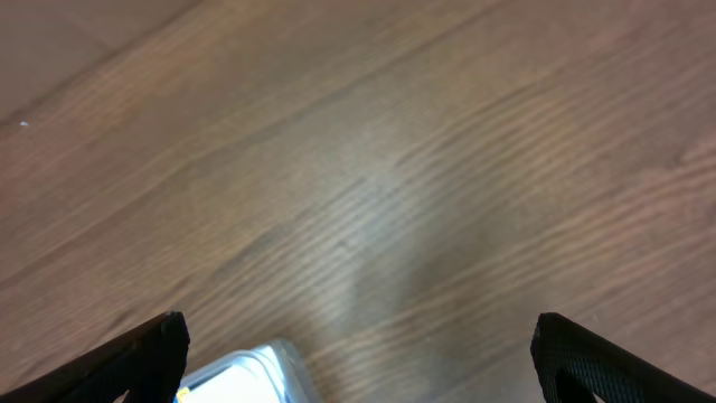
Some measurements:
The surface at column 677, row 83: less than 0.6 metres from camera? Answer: yes
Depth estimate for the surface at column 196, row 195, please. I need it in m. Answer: roughly 0.359 metres
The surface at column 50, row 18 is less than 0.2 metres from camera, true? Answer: no
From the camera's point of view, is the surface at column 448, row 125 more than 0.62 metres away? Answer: no
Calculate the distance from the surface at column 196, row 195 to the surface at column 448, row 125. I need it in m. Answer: roughly 0.253 metres
